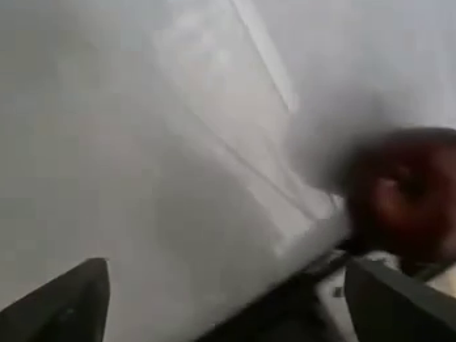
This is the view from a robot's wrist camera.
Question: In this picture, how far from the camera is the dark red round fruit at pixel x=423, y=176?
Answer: 201 millimeters.

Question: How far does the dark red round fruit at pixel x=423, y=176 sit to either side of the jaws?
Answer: Right 101 millimeters.

